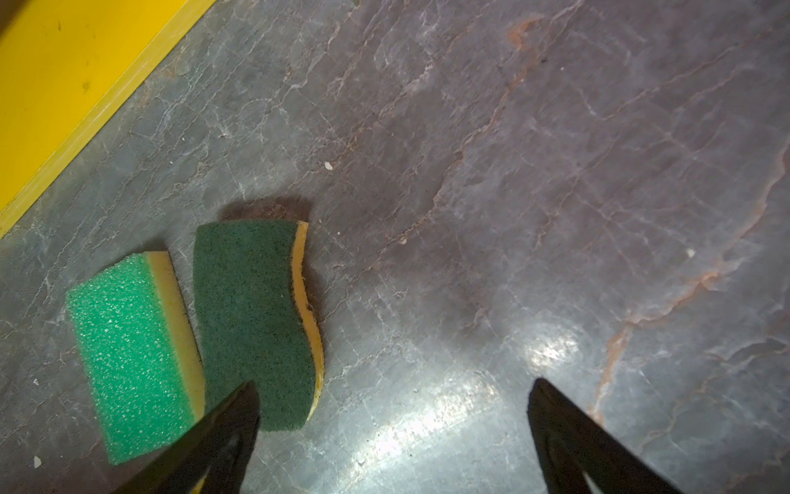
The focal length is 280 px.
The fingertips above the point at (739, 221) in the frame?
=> no
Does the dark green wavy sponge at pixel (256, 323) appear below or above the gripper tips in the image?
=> above
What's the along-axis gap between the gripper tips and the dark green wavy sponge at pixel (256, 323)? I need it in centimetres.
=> 5.8
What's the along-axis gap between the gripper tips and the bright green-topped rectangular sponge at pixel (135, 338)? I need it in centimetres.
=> 7.3
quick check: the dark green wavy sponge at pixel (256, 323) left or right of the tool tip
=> left
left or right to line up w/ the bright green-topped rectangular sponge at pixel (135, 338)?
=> left
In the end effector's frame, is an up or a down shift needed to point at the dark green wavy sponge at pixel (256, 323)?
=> down
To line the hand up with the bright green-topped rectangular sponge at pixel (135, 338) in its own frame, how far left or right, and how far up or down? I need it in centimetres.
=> 16.2 to the left; 4.6 down
